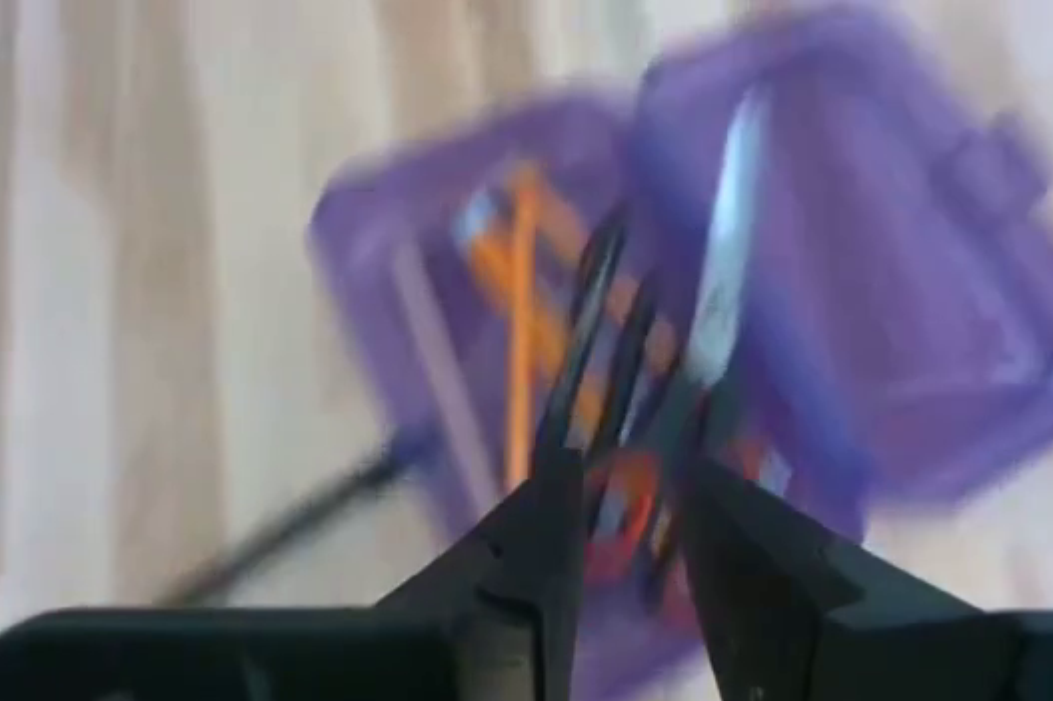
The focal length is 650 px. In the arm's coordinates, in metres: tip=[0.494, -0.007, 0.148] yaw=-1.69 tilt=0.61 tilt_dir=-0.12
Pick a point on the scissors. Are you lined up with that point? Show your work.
Scissors: at (690, 428)
Where the gripper would land if it went straight down: (596, 505)
Error right in the image ≈ 0.037 m
Error up in the image ≈ 0.030 m
Image right, in the arm's axes = (cos(yaw), sin(yaw)) = (cos(-1.69), sin(-1.69)) = (-0.119, -0.993)
Image up, in the arm's axes = (-sin(yaw), cos(yaw)) = (0.993, -0.119)
Move = error right * image right + error up * image up = 0.037 * (-0.119, -0.993) + 0.030 * (0.993, -0.119) = (0.025, -0.040) m
Goal = tip + move = (0.494, -0.007) + (0.025, -0.040) = (0.519, -0.047) m
Length of the move = sqrt(0.025^2 + (-0.040)^2) = 0.047 m
Lined up (within 0.02 m)? 0.047 >= 0.02, so no
